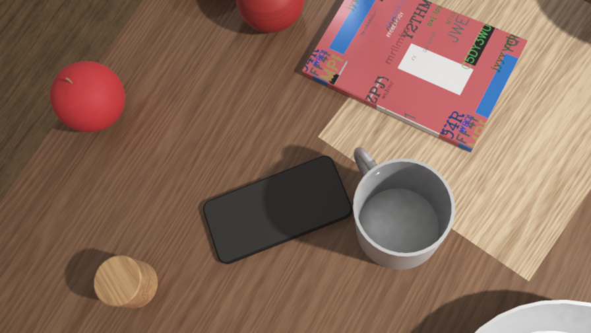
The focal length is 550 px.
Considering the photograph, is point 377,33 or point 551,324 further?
point 377,33

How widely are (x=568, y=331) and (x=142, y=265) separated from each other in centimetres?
43.3

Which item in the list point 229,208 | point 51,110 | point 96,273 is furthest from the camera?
point 51,110

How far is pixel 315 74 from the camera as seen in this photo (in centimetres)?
64.3

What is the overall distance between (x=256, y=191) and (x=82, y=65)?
0.798ft

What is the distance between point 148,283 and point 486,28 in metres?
0.472

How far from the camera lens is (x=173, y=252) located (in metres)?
0.614

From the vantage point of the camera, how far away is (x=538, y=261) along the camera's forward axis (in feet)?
1.840

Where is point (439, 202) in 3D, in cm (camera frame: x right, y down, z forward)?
(14.3, 3.6, 54.5)

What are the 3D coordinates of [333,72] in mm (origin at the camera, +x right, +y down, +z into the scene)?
(44, -110, 641)

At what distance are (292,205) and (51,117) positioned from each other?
109.9 centimetres

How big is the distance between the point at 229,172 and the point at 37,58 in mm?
1149

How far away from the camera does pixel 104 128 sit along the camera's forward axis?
64.4 centimetres

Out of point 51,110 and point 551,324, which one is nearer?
point 551,324

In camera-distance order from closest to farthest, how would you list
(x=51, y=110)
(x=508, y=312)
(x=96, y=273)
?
(x=508, y=312), (x=96, y=273), (x=51, y=110)

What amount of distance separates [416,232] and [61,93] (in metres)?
0.416

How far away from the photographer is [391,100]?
62.1 centimetres

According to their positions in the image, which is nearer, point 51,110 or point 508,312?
point 508,312

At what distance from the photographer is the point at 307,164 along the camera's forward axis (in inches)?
24.23

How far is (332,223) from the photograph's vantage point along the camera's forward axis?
0.596m

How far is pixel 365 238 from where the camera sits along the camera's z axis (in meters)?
0.491

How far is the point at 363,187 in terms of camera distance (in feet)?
1.699

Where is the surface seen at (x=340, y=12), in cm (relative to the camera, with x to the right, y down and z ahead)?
(5.4, -18.6, 66.3)
